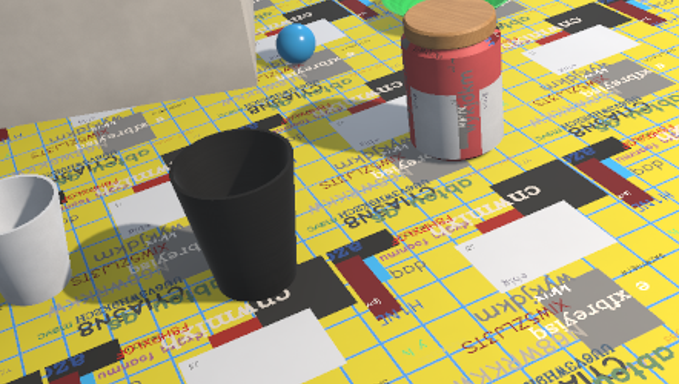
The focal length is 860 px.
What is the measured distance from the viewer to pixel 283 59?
2.986 feet

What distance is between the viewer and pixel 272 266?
0.61 m

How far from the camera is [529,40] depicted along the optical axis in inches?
35.26

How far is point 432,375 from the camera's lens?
0.55 meters
